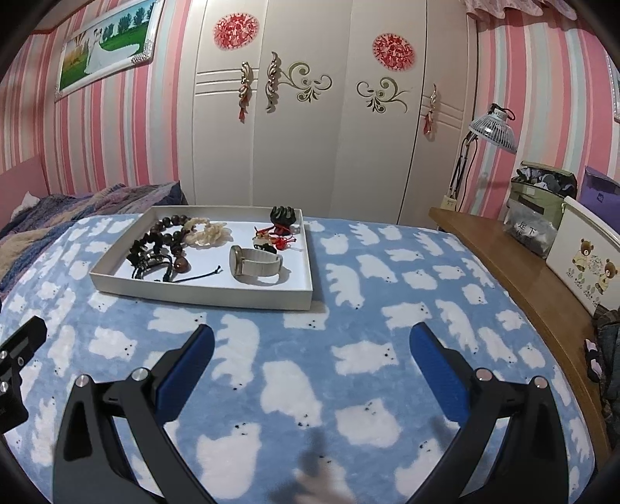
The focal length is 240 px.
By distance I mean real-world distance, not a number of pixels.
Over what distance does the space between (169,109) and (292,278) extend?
179.2 centimetres

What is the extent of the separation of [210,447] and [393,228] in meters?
0.521

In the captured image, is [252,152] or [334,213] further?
[334,213]

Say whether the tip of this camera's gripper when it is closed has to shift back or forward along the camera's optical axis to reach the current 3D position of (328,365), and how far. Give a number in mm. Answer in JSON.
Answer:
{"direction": "forward", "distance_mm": 101}

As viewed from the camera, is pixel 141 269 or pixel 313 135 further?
pixel 313 135

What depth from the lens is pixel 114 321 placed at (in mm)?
221

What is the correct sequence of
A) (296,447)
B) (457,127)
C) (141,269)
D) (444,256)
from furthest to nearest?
1. (457,127)
2. (444,256)
3. (141,269)
4. (296,447)

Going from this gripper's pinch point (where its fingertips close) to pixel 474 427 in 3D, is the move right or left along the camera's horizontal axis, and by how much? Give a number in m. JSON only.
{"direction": "right", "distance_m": 0.045}

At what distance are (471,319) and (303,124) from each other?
1037 mm

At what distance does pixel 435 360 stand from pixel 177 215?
1.628 feet

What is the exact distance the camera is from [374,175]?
1.153 meters

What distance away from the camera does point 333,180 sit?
1.165 meters

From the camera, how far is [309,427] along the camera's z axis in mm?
170

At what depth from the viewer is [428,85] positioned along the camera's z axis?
2.922 feet

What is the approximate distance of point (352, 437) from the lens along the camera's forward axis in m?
0.163

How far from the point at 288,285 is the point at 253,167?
36.47 inches

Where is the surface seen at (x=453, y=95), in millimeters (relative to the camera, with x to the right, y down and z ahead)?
(796, -881, 929)

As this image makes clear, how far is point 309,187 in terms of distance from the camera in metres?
1.175

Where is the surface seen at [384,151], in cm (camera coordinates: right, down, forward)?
(37.1, -52.0, 108.8)

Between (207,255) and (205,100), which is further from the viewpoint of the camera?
(205,100)

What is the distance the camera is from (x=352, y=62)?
33.24 inches

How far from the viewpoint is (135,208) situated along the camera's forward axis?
961mm

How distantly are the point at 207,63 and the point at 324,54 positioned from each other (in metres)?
0.552

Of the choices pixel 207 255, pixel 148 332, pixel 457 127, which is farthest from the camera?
pixel 457 127

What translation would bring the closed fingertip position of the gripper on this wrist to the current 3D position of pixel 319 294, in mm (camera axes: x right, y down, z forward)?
(10, 19, 196)

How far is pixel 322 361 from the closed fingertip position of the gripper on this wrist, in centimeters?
13.0

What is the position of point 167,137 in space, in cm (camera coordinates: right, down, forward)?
(-108.8, -89.0, 141.8)
